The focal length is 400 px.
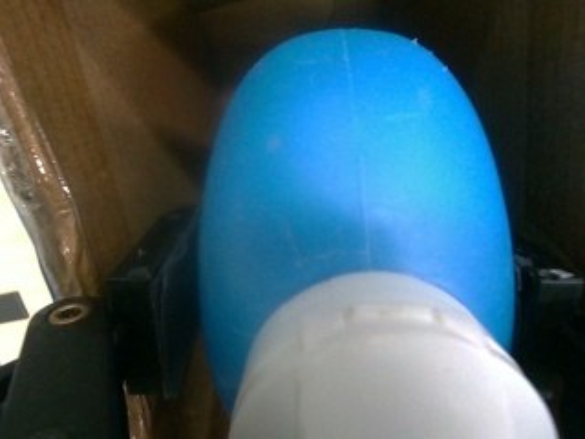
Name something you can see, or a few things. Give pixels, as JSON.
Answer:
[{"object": "blue bulb", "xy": [355, 200]}]

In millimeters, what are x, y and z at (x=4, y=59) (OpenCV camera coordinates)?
(-38, -21, 52)

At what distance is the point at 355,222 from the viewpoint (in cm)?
6.8

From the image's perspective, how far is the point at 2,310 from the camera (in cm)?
28.2

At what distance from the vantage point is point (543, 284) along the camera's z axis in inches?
2.84

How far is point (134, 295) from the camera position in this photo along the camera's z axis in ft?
0.23

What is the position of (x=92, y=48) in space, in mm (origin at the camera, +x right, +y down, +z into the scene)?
(-46, -39, 89)

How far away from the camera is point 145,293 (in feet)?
0.23

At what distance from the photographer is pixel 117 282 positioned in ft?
0.23

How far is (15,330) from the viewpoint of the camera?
0.29 m

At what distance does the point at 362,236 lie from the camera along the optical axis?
0.07 metres
